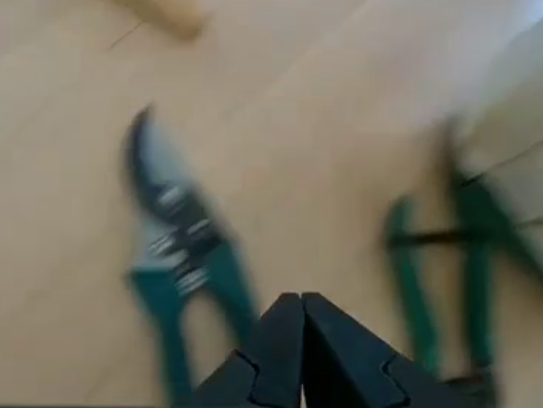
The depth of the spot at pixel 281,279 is 8.9 inches.
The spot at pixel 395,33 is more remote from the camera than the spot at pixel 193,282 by 3.3 inches.
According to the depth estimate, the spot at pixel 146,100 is 9.1 inches from the camera.
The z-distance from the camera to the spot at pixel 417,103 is 11.0 inches.
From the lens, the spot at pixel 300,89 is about 10.2 inches away.
